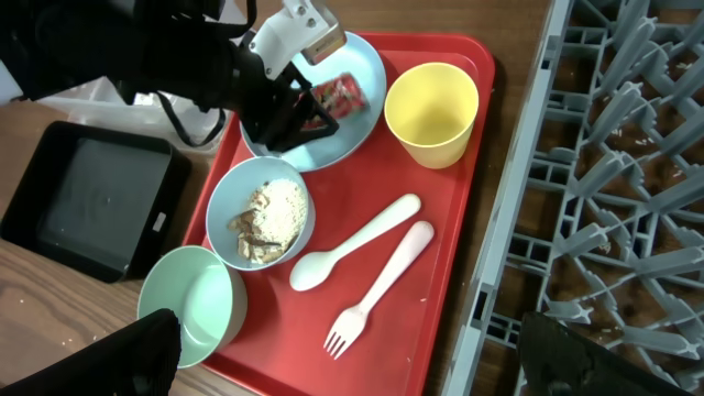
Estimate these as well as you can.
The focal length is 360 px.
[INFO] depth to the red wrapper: 15 inches
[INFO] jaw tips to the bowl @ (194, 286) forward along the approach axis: 10 inches
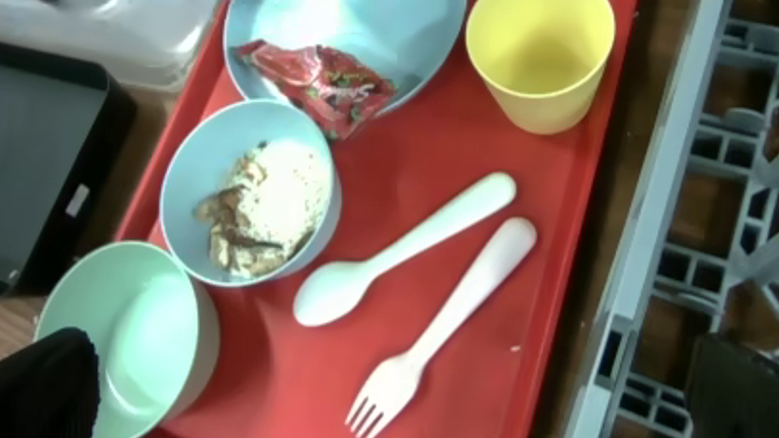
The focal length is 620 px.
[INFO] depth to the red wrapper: 16 inches
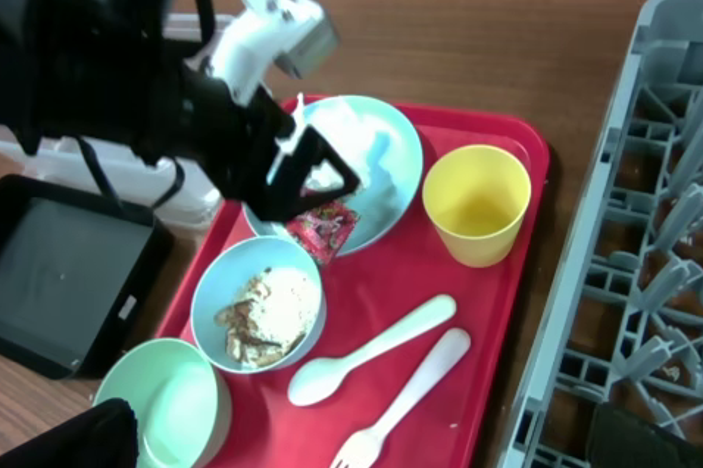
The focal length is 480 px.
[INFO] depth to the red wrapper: 17 inches
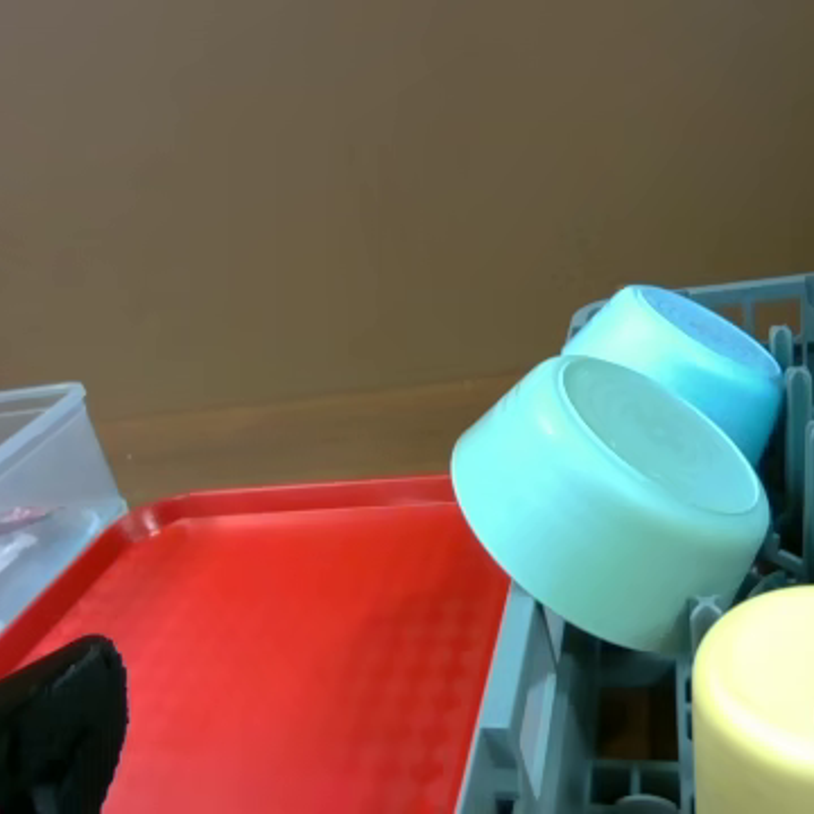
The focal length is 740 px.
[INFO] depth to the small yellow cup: 6 inches
